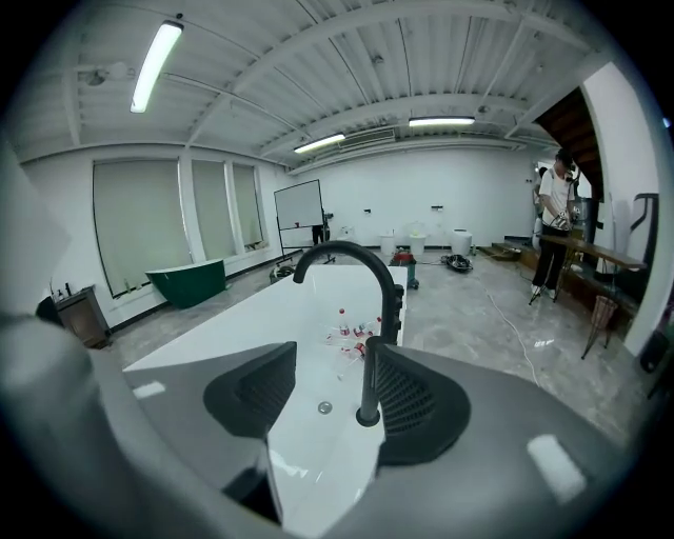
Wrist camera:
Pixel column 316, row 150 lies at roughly 3764 millimetres from the camera.
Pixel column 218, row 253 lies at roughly 3074 millimetres from the camera.
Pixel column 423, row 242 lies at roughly 3344 millimetres from the camera.
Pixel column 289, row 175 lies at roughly 4665 millimetres from the camera.
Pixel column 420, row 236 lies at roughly 3343 millimetres from the camera.
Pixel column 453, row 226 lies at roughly 3435 millimetres from the camera.
